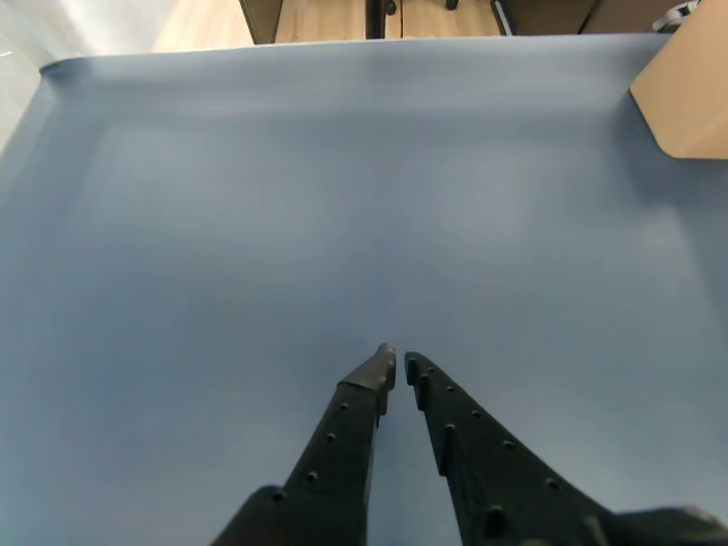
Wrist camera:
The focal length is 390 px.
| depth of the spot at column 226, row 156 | 9.0 inches |
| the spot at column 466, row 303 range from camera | 7.2 inches |
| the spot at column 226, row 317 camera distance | 7.3 inches |
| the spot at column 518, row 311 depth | 7.1 inches |
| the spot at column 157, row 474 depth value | 6.2 inches |
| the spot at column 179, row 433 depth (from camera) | 6.4 inches |
